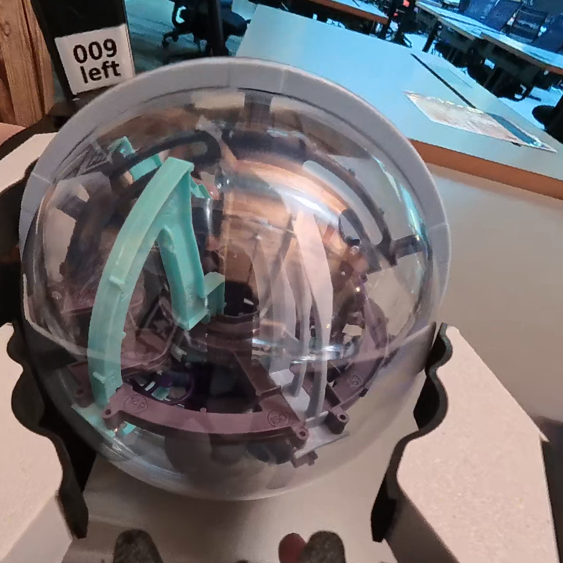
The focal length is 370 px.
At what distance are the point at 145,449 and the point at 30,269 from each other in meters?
0.07

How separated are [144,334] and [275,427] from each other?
1.85 inches

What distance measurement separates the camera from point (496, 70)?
3740mm

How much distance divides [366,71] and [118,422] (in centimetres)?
114.5

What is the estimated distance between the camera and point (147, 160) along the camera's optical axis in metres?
0.11

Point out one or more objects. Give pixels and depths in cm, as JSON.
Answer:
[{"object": "white table", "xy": [504, 303], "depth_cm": 41.8}]

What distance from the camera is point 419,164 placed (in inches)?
4.77

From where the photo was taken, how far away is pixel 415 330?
0.386ft

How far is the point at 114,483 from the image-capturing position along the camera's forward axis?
0.16 m

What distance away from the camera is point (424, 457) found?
7.4 cm

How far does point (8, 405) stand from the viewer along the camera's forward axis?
0.241 ft

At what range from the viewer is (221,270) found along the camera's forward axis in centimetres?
10.4

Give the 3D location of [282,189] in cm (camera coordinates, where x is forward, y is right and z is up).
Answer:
(11.1, -0.1, 2.5)

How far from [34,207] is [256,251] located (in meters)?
0.07

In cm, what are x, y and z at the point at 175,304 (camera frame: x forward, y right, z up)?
(10.1, -3.0, -0.7)
